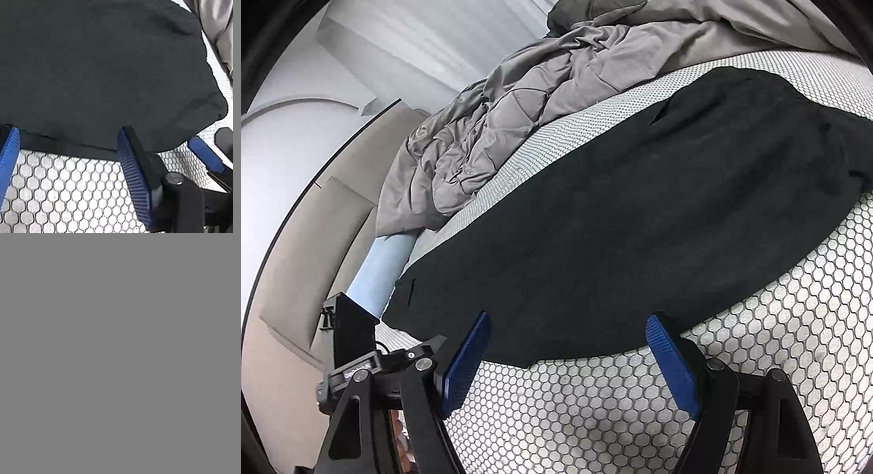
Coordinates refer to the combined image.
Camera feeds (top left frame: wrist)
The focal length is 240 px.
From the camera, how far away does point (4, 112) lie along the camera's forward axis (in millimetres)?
134

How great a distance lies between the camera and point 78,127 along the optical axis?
7.10 inches

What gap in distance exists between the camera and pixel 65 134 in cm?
17.1

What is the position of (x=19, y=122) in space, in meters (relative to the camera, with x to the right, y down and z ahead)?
(-0.059, 0.005, 0.142)

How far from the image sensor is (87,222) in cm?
18.3

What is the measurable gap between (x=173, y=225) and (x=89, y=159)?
0.131m

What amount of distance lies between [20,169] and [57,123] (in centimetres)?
4.1

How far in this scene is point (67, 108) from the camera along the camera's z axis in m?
0.174

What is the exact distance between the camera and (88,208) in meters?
0.187

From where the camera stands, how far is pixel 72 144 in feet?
0.578

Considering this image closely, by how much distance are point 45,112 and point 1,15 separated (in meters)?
0.072

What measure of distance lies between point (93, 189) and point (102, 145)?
1.48 inches

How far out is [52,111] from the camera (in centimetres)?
16.2

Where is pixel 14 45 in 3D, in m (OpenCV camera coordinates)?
(-0.065, -0.045, 0.143)

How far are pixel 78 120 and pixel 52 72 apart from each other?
4.1 centimetres

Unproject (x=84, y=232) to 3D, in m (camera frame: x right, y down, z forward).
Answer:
(-0.021, 0.093, 0.178)

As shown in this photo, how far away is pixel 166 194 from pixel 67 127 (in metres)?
0.103

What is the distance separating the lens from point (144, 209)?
0.088 metres
